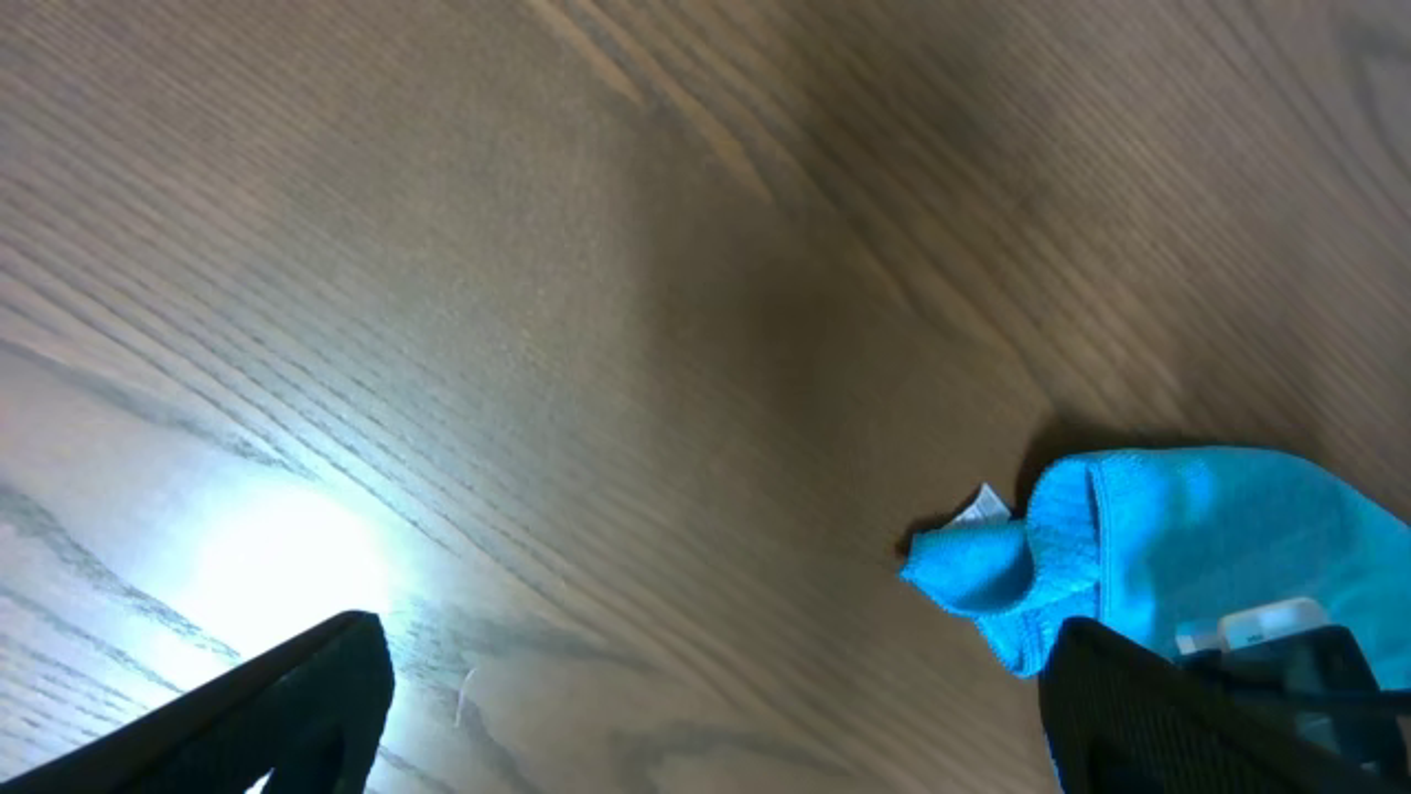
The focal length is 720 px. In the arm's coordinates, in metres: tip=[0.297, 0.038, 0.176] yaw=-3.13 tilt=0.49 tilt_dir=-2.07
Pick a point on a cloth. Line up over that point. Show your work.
Cloth: at (1169, 539)
Where the gripper would land: (583, 470)
Gap right in the image: about 0.268 m
Gap up in the image: about -0.035 m
Image right, in the arm's axes = (cos(yaw), sin(yaw)) = (cos(-3.13), sin(-3.13)) = (-1.000, -0.012)
Image up, in the arm's axes = (-sin(yaw), cos(yaw)) = (0.012, -1.000)
Move = gap right * image right + gap up * image up = 0.268 * (-1.000, -0.012) + (-0.035) * (0.012, -1.000) = (-0.268, 0.032) m
New position = tip + move = (0.297, 0.038) + (-0.268, 0.032) = (0.029, 0.070) m
Length of the move = sqrt((-0.268)^2 + 0.032^2) = 0.270 m
Lined up to begin with (within 0.02 m)? 0.270 >= 0.02, so no
